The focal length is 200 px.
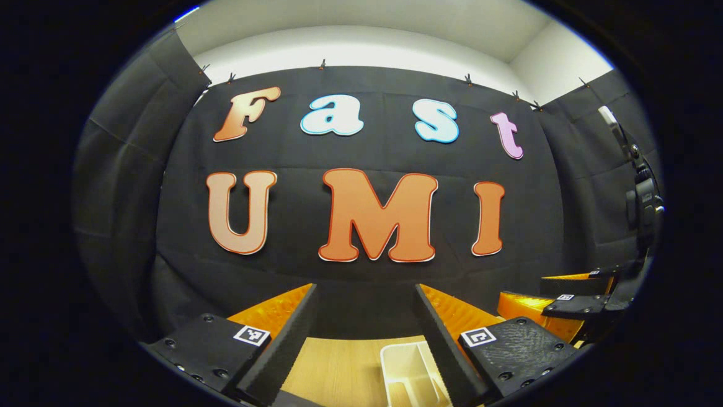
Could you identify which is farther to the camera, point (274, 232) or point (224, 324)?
point (274, 232)

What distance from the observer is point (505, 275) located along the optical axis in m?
0.599

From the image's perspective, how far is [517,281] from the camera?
597 millimetres

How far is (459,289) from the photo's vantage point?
58.3 centimetres

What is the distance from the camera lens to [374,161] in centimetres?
64.9

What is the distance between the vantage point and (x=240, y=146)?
65.7 cm

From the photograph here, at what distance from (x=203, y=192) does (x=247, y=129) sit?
346 mm

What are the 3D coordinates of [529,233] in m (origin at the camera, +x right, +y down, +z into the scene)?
(0.734, 0.151, 0.630)

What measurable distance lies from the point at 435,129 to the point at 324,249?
63.5 cm

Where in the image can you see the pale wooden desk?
(335,372)

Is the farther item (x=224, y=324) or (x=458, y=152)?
(x=458, y=152)

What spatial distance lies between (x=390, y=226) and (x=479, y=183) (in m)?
0.387

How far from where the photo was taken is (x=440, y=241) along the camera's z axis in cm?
60.9

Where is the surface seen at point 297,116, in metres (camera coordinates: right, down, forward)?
(-0.254, -0.388, 0.684)

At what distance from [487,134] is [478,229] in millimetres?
473

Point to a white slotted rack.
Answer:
(413, 378)

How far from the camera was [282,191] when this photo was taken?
2.035 ft

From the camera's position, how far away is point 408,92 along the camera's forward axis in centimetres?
71.5
